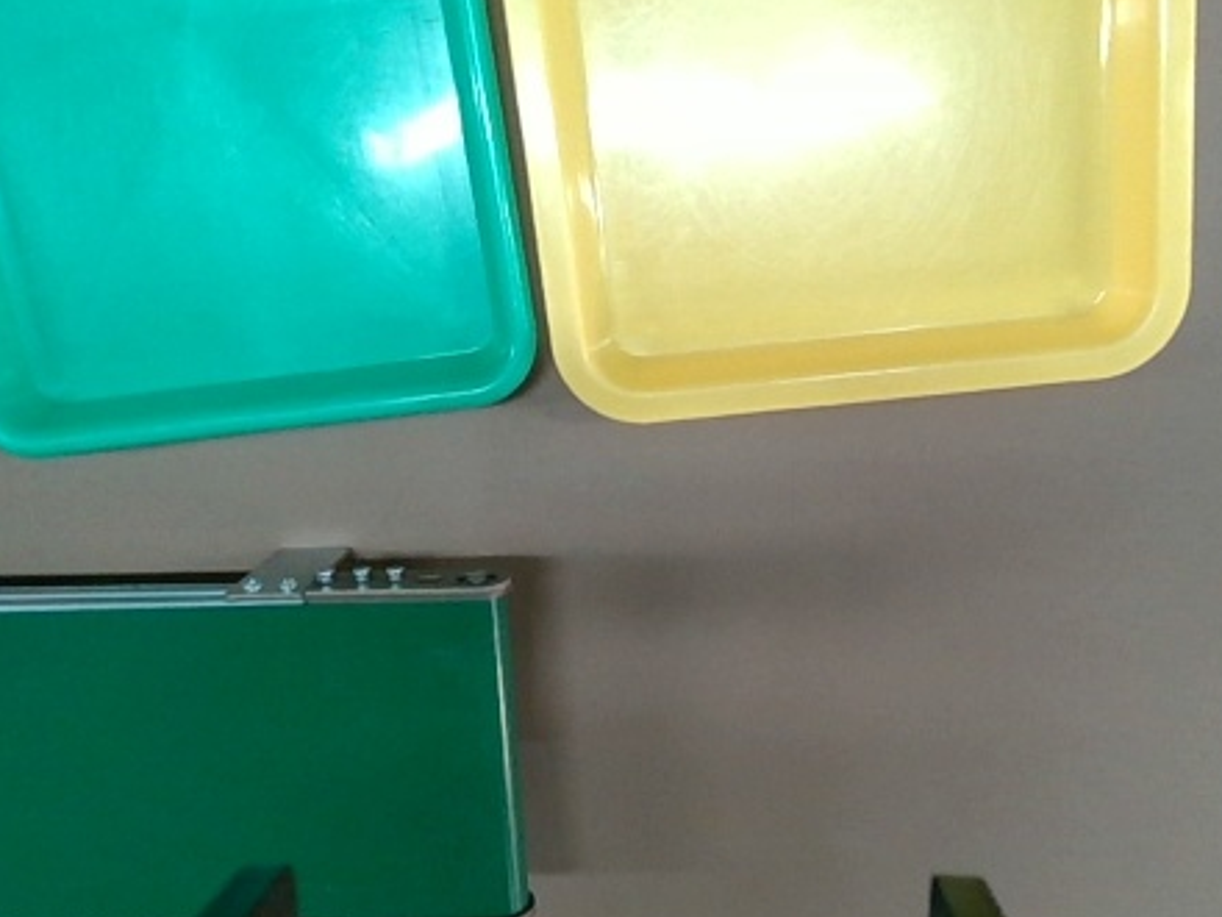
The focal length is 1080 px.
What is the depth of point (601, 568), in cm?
50.3
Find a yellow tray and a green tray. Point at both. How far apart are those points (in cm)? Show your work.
Yellow tray: at (856, 95), depth ≈ 44.6 cm
Green tray: at (181, 76), depth ≈ 44.7 cm
Gap in the image plane ≈ 28.3 cm
Depth gap = 44.7 - 44.6 = 0.1 cm
Total distance = sqrt(gap in the image plane^2 + depth gap^2) = sqrt(28.3^2 + 0.1^2) = 28.3 cm
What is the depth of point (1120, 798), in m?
0.532
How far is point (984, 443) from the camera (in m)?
0.485
